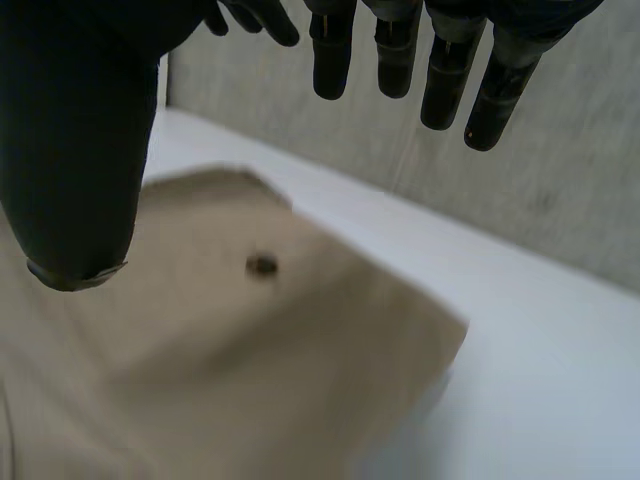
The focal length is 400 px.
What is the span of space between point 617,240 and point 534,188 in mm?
115

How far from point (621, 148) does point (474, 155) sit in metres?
0.168

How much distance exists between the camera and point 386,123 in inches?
24.43

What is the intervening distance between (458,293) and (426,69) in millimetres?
338

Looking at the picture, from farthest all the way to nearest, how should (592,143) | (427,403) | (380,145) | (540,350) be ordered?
(380,145) → (592,143) → (540,350) → (427,403)

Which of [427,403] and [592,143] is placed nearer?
[427,403]

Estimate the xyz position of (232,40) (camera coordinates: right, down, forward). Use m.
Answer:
(-0.162, -0.378, 0.755)

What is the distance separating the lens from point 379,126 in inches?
24.74

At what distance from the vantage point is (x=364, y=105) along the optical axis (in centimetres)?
63.5

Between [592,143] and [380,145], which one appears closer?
[592,143]

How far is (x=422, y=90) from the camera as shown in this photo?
1.891 feet

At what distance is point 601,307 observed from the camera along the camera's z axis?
468 millimetres

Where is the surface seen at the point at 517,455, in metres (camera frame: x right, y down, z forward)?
(0.122, 0.133, 0.237)

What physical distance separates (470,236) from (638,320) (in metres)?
0.216

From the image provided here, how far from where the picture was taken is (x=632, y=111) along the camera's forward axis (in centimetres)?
45.1

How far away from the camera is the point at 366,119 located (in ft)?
2.096

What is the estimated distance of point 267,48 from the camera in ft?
2.343

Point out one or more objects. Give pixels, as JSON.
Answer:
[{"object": "tan garment", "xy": [249, 350]}]
